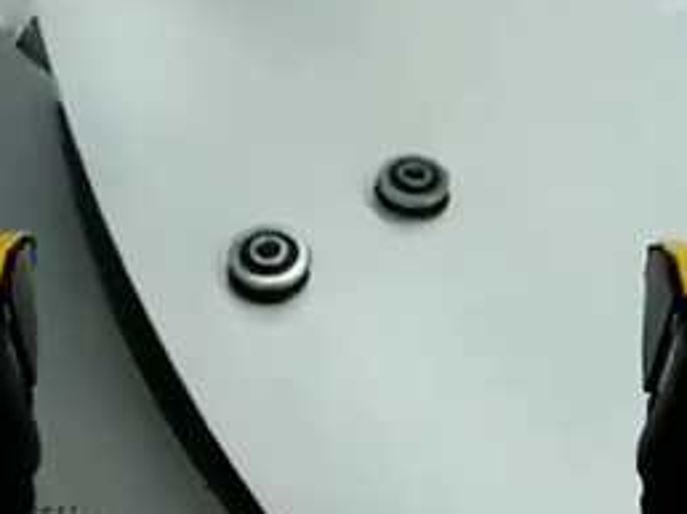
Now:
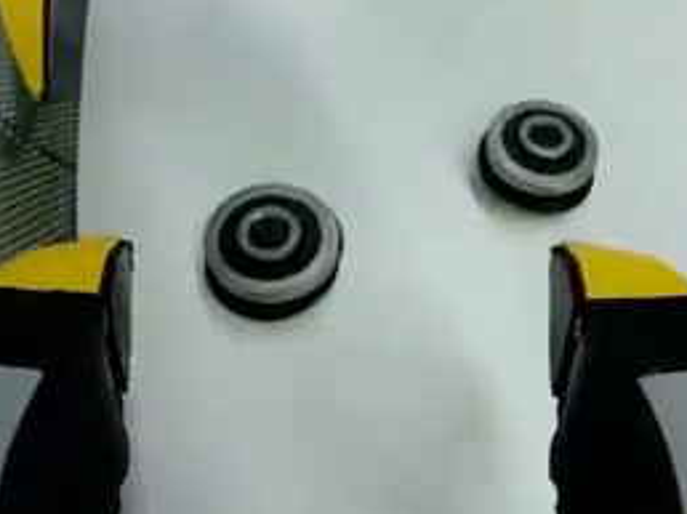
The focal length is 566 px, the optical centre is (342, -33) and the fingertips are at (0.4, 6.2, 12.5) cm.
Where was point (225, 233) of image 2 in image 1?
[242, 251]
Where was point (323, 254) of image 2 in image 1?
[301, 259]
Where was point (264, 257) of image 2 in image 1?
[267, 262]
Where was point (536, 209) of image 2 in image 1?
[419, 217]
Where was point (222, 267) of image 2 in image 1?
[241, 270]
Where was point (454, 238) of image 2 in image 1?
[373, 243]
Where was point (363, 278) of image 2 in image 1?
[326, 273]
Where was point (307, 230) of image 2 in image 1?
[290, 246]
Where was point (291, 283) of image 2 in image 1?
[285, 277]
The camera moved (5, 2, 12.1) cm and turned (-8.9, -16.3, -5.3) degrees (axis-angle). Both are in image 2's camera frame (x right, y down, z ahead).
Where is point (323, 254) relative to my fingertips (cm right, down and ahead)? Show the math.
Match in image 1: (301, 259)
Lens distortion: too large to triangulate
Depth ≈ 15.0 cm
Right of the camera ≈ -0.6 cm
Down from the camera ≈ 8.4 cm
From the fingertips = (right, down, depth) - fingertips = (-0.6, 8.4, 15.0) - (0.4, 6.2, 12.5) = (-1.0, 2.2, 2.5) cm
Between the fingers? no
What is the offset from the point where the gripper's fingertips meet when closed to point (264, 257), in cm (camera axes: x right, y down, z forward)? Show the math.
Match in image 1: (267, 262)
Lens distortion: large, but it has little effect on this depth
With the camera's turn undone = (267, 262) rotated by (8.9, 16.3, 5.3) degrees = (407, 157)
Shift in x = 407 - 264 = 143 px
Pixels from centre = 407 - 342 = 65 px
Depth = (focal length * move right - pixels from centre * move ahead) / shift = (566 * 5 - 65 * 12.1) / 143 = (2830 - 786.5) / 143 = 2043.5 / 143 = 14.3 cm
Right of the camera ≈ -2.2 cm
Down from the camera ≈ 8.1 cm
From the fingertips = (right, down, depth) - fingertips = (-2.2, 8.1, 14.3) - (0.4, 6.2, 12.5) = (-2.6, 1.9, 1.8) cm
Between the fingers? no
